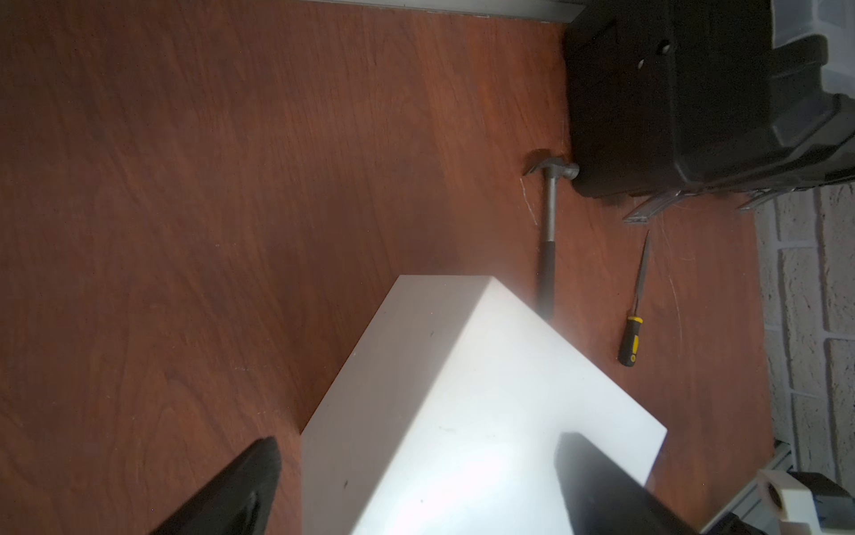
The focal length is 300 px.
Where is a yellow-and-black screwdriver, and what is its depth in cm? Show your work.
Position in the image: (628, 353)
Endpoints: (625, 365), (648, 231)
Span in the image = √((648 - 625)² + (365 - 231)²) = 136 px
Real span ≈ 17.7 cm
Distance from the camera = focal length × real span / span in the image = 300 × 17.7 / 136 = 39.0 cm
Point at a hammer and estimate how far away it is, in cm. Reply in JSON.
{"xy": [553, 166], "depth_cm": 33.5}
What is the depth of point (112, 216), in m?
0.20
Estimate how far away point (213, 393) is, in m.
0.23
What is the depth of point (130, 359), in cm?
20.9
